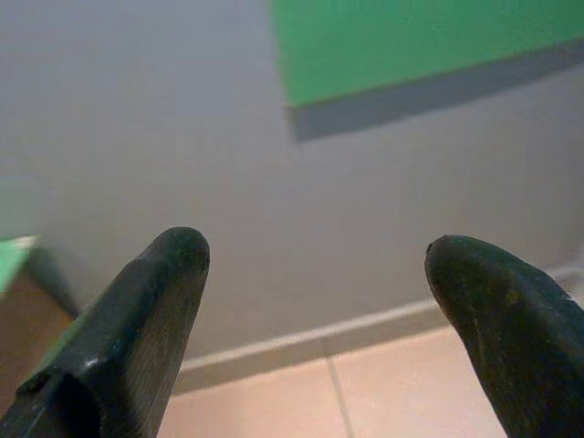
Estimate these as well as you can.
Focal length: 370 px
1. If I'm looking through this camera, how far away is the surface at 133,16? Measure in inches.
15.7 inches
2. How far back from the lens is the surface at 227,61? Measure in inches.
17.3 inches
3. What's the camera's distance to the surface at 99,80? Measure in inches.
17.1 inches
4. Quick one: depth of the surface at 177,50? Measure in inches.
16.7 inches
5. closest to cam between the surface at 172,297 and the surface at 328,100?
The surface at 172,297
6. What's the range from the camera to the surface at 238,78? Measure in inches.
17.8 inches
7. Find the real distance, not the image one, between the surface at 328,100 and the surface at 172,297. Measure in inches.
17.8 inches
